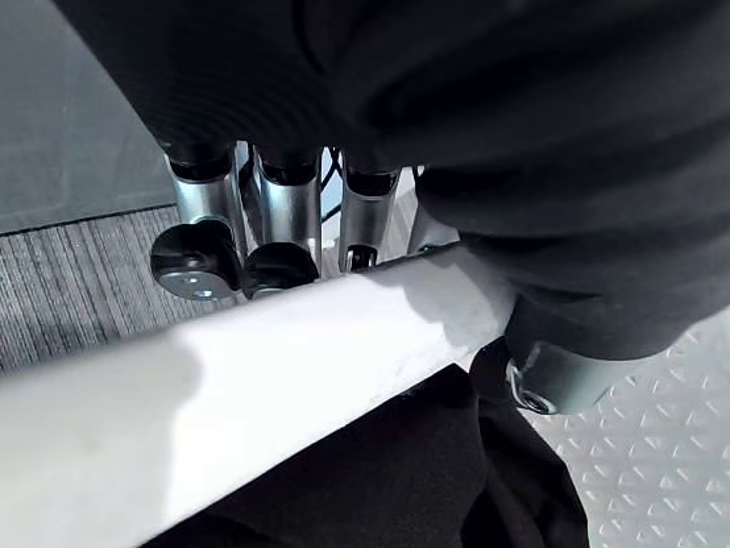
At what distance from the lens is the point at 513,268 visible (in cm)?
6.5

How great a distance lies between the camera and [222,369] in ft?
0.214

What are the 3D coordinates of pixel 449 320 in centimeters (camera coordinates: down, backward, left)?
(1.0, -8.5, -1.9)

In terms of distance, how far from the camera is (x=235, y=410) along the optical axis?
0.062m

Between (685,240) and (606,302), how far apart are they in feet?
0.052

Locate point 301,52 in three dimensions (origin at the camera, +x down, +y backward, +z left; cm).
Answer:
(-3.0, -5.6, 0.9)

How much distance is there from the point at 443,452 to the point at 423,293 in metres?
0.041

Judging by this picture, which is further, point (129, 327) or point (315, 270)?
point (129, 327)

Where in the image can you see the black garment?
[385, 505]

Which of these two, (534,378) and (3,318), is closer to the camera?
(534,378)

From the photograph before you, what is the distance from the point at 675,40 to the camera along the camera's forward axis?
3.6 centimetres

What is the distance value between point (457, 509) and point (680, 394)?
11.4 cm

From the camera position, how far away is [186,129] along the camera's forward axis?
0.084 metres

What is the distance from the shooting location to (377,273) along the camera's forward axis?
8.3cm

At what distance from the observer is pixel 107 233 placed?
52.4 cm

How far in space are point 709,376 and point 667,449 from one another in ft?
0.127

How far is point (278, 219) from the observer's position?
146mm

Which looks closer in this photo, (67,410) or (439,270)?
(67,410)
